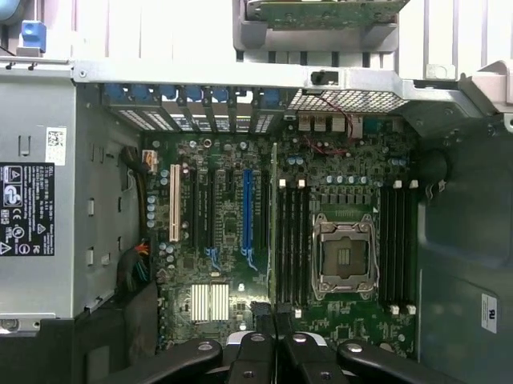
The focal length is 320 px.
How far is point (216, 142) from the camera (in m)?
0.367
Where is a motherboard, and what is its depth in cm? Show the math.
Position in the image: (294, 216)
Edges: (148, 232), (413, 235)
Size in the image = sqrt((413 - 148)^2 + (235 - 232)^2) = 265 px
Real size: about 31.3 cm
Distance from the camera = focal length * real size / size in the image = 320 * 31.3 / 265 = 37.8 cm
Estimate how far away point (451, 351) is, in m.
0.316
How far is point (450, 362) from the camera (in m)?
0.318
